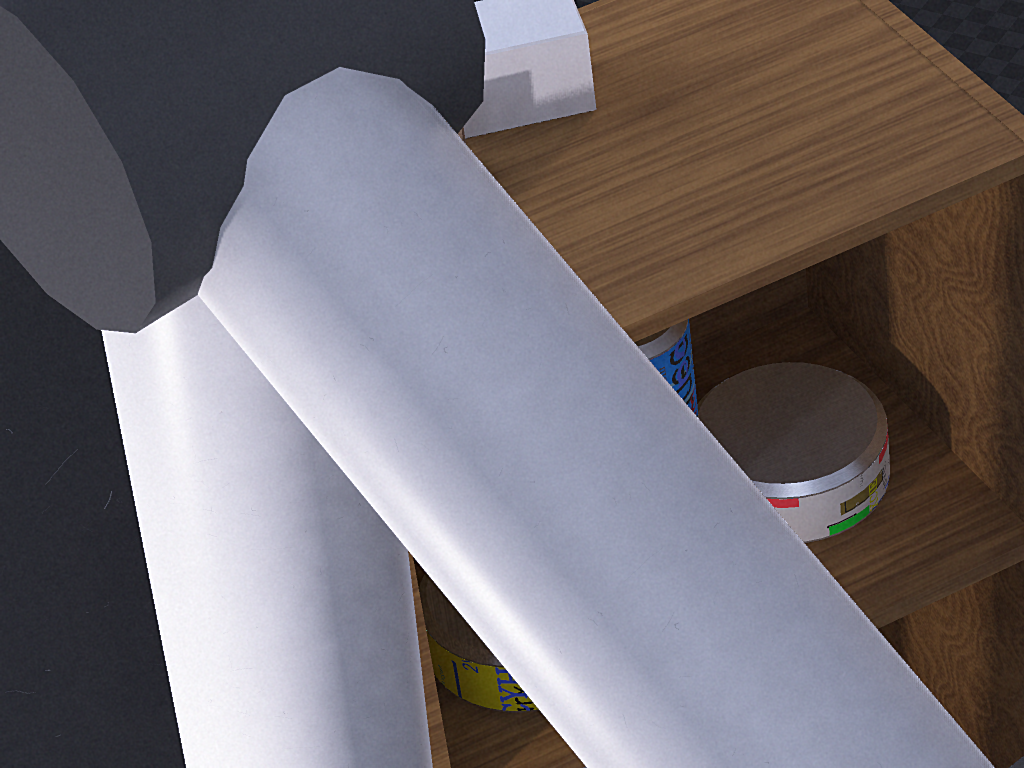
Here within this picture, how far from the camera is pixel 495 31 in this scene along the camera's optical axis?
1.315m

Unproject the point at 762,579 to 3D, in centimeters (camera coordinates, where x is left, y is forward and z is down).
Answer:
(-6.1, 83.1, 4.8)

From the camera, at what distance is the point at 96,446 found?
1.851 meters

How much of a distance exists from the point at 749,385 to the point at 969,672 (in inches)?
7.42

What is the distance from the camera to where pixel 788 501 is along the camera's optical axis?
1.407 metres

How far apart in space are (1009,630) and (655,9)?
321 mm

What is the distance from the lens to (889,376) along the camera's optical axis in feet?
4.894

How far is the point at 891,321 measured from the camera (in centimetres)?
146.7

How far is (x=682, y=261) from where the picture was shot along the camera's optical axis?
1.257 meters

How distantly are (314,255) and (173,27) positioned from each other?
0.217 ft

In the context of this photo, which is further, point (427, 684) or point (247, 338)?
point (427, 684)

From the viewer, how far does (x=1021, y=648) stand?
147.7cm

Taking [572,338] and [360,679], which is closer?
[572,338]

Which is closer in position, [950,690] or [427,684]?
[427,684]

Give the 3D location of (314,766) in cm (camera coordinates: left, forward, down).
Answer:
(6.0, 103.7, 11.7)

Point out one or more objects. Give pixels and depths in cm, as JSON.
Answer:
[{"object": "block", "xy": [532, 64], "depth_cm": 131.3}]

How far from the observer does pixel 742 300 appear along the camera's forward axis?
59.93 inches

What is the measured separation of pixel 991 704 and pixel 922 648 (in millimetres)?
59
